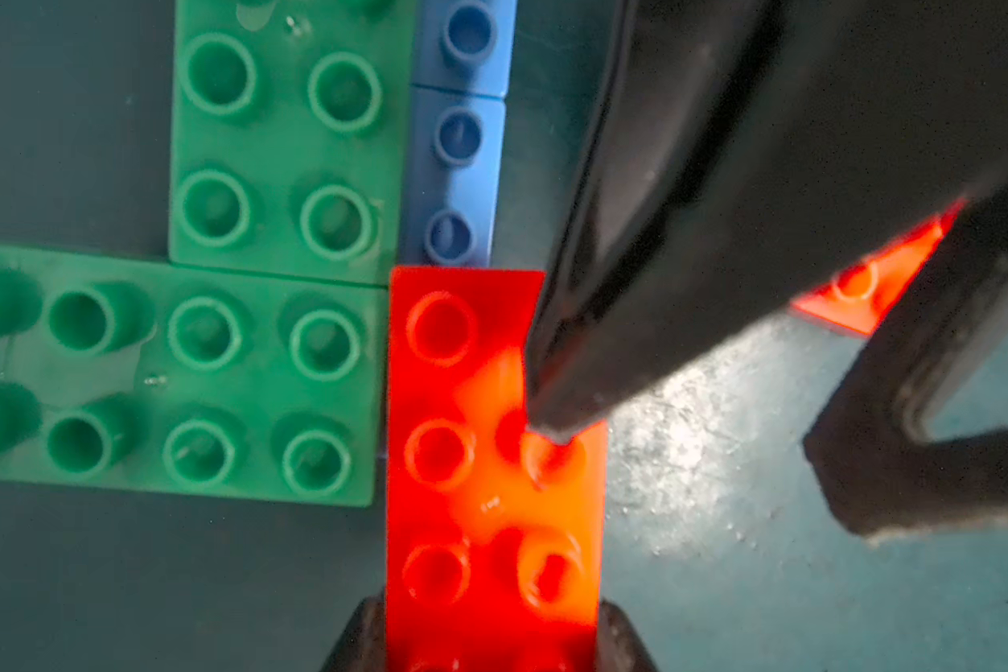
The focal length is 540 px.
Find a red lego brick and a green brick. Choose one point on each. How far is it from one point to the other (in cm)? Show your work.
Red lego brick: pixel (492, 493), depth: about 7.5 cm
Green brick: pixel (111, 373), depth: about 8.1 cm
Offset across the image: about 5.9 cm
Depth offset = 8.1 - 7.5 = 0.6 cm
Straight-line distance = sqrt(offset across the image^2 + depth offset^2) = sqrt(5.9^2 + 0.6^2) = 5.9 cm
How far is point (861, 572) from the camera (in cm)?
13.8
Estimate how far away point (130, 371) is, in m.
0.081
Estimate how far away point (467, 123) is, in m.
0.092
